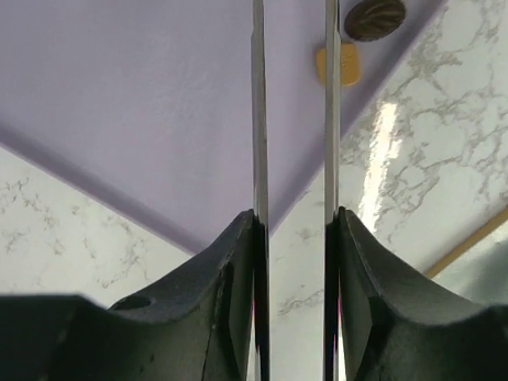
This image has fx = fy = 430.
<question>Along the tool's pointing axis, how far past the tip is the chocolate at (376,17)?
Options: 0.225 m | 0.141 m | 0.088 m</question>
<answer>0.141 m</answer>
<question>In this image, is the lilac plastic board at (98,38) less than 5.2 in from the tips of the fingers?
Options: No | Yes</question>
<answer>No</answer>
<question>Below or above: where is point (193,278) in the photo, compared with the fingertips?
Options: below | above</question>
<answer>below</answer>
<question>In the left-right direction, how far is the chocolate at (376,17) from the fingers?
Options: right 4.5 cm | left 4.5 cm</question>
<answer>right 4.5 cm</answer>
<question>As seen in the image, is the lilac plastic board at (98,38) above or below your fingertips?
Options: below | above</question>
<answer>above</answer>
